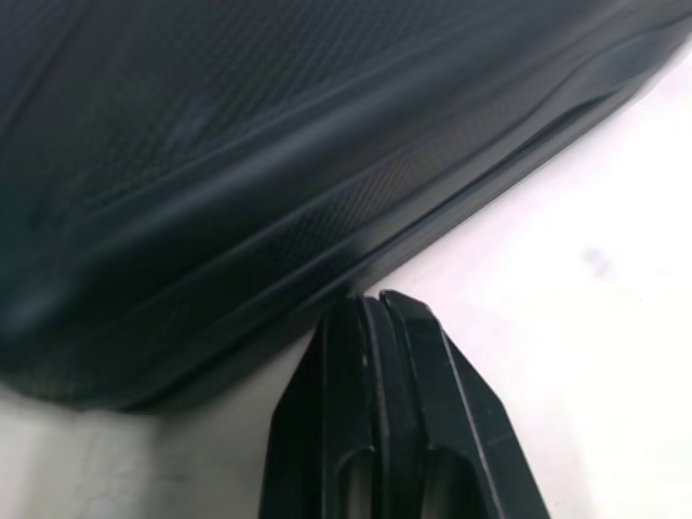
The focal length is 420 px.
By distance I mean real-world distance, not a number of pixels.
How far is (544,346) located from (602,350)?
0.044 feet

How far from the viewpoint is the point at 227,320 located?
0.07 m

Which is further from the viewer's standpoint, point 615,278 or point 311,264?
point 615,278

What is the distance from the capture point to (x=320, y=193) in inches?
2.40

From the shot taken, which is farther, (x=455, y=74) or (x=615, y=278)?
(x=615, y=278)

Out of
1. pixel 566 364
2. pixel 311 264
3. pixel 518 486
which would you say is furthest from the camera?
pixel 566 364

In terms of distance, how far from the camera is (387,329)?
0.233 feet

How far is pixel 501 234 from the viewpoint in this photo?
110mm

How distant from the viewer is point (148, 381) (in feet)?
0.26

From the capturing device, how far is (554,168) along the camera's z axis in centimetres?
11.8

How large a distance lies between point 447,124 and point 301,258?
0.03 m

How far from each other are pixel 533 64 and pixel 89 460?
11.4 centimetres

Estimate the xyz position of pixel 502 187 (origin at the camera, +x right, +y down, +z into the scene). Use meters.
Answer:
(0.041, -0.019, 0.111)

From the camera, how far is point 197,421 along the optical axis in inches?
3.52

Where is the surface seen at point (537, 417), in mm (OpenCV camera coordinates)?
(40, 33, 89)

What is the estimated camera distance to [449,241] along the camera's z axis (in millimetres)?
109

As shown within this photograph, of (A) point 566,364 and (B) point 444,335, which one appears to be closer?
(B) point 444,335

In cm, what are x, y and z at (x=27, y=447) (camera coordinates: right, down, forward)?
(-6.9, 4.0, 9.1)

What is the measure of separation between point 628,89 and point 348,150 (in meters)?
0.10

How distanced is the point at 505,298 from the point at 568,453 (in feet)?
0.11

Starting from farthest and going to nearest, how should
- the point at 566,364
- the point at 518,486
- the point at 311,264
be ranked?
the point at 566,364 → the point at 311,264 → the point at 518,486

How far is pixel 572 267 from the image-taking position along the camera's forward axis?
10.5 cm

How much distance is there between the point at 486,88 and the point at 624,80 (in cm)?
6.2
